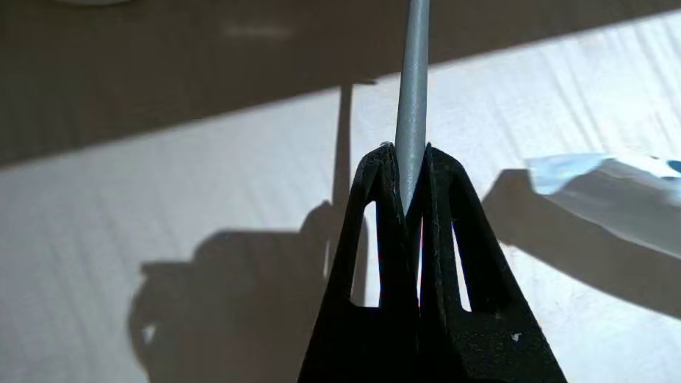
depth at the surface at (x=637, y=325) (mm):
225
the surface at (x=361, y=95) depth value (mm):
228
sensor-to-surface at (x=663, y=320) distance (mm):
227
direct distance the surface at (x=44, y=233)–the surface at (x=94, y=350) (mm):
52
